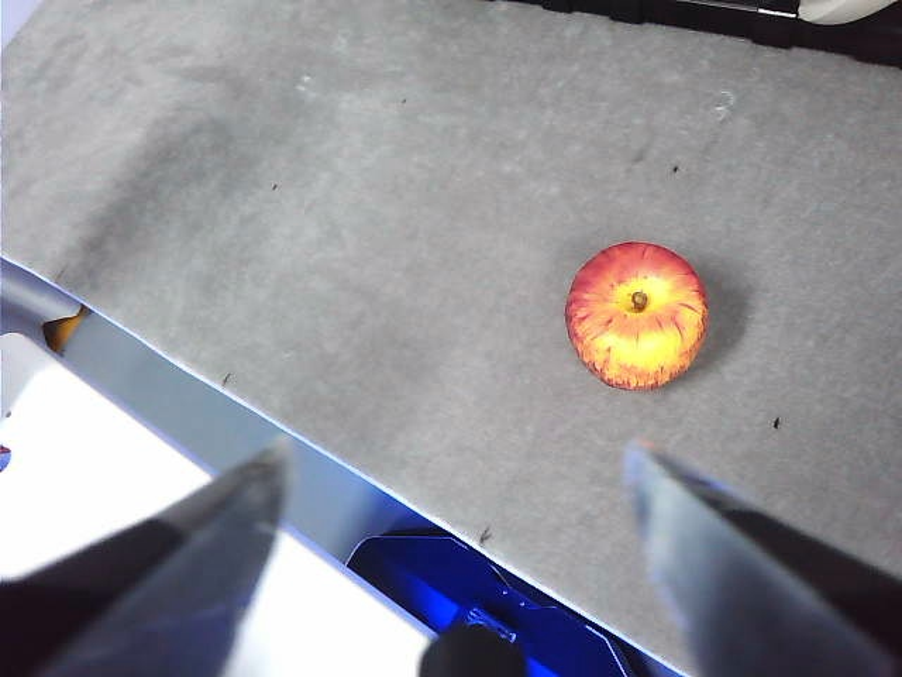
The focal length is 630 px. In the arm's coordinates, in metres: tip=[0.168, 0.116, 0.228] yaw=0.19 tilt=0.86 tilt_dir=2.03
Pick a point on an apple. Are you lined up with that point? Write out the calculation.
Apple: at (637, 302)
Where the gripper would land if lowered vertically: (586, 570)
Gap right in the image ≈ 0.041 m
Gap up in the image ≈ 0.115 m
Image right, in the arm's axes = (cos(yaw), sin(yaw)) = (cos(0.19), sin(0.19)) = (0.982, 0.189)
Image up, in the arm's axes = (-sin(yaw), cos(yaw)) = (-0.189, 0.982)
Move = gap right · image right + gap up · image up = 0.041 · (0.982, 0.189) + 0.115 · (-0.189, 0.982) = (0.019, 0.121) m
Target = tip + move = (0.168, 0.116) + (0.019, 0.121) = (0.187, 0.237) m
Distance to move = √(0.019² + 0.121²) = 0.122 m
Lined up (within 0.02 m)? 0.122 ≥ 0.02, so no
